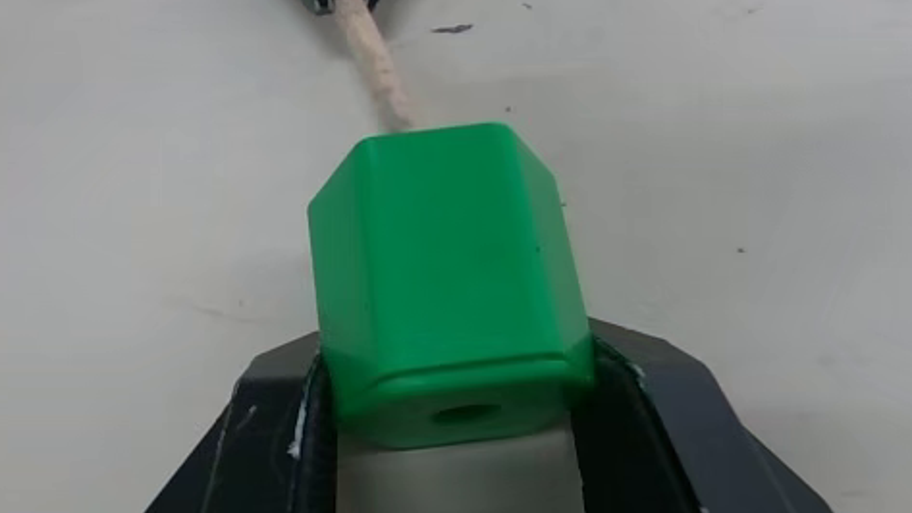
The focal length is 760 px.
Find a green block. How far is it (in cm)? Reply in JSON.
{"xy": [452, 319], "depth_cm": 7.6}
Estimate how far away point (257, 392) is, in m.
0.075
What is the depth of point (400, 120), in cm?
11.5
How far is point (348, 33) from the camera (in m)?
0.117
